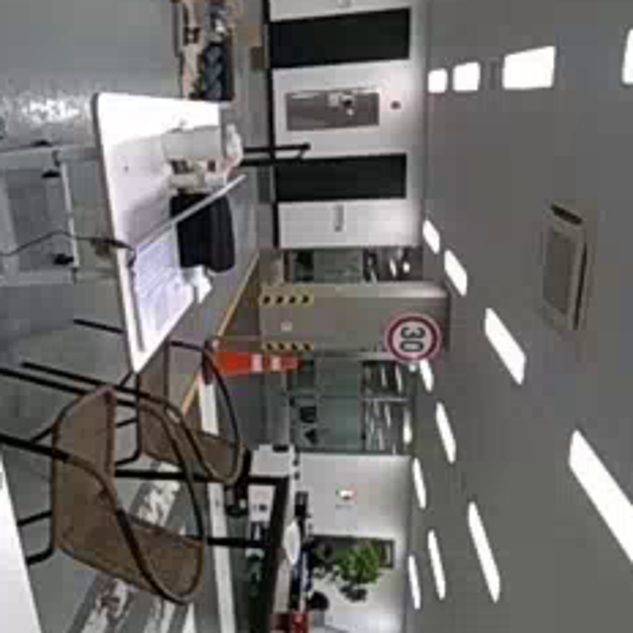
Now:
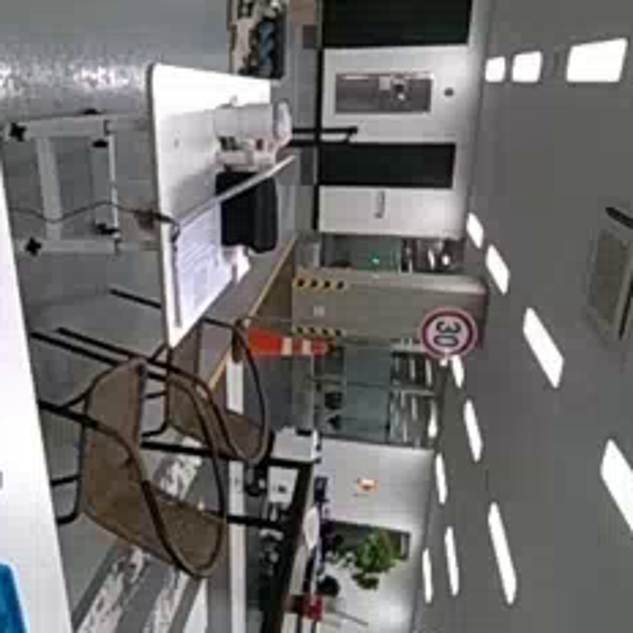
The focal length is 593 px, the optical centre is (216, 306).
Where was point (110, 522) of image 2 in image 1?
[88, 556]
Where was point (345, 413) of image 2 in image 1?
[320, 426]
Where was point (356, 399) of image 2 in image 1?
[330, 411]
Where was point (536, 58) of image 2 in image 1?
[474, 69]
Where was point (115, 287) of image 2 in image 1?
[76, 316]
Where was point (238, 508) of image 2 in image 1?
[220, 530]
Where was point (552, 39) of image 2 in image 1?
[487, 50]
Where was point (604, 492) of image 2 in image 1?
[574, 482]
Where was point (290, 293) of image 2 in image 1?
[257, 310]
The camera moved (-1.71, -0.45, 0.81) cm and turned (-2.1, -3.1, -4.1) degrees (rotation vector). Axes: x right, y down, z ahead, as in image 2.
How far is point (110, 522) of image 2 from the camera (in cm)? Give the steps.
Same point in image 1: (88, 556)
Lens distortion: small
Corrected for the turn = (88, 556) rotated by (2.1, 3.1, 4.1) degrees = (107, 520)
Shift in x = 107 - 110 = -3 px, too small to triangulate
Depth by eye ≈ 164.1 cm
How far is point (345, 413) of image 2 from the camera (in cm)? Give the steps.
Same point in image 1: (320, 426)
Lens distortion: small
Corrected for the turn = (320, 426) rotated by (2.1, 3.1, 4.1) degrees = (344, 413)
Shift in x = 344 - 345 = -1 px, too small to triangulate
Depth by eye ≈ 1107.1 cm
